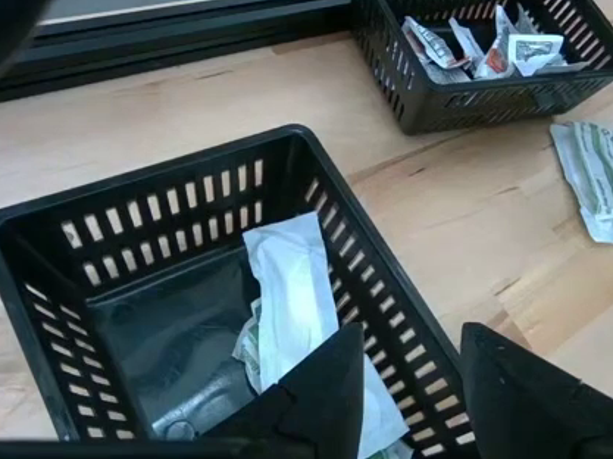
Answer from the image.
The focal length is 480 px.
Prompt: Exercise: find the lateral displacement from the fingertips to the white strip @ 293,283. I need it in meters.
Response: left: 0.042

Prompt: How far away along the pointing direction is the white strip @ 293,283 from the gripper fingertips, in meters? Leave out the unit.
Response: 0.079

